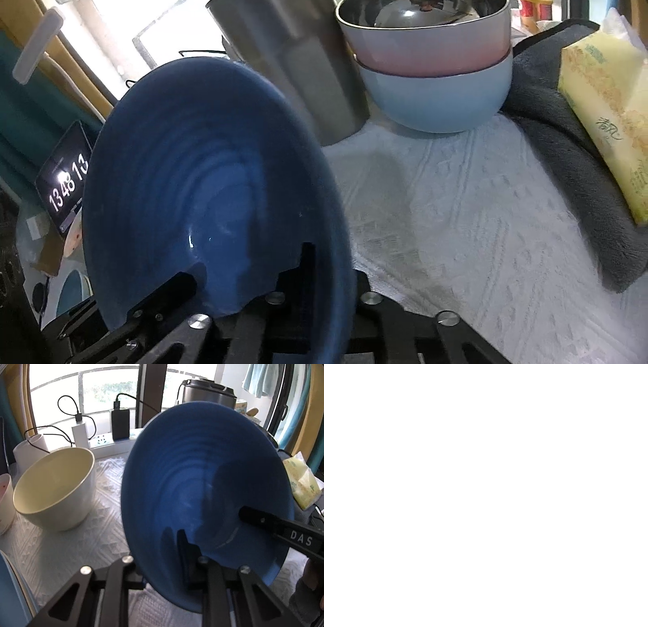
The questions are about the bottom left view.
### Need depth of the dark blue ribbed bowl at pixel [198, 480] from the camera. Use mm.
about 167 millimetres

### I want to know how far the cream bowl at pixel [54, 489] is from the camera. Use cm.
about 17 centimetres

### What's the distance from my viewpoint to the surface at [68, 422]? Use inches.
about 50 inches

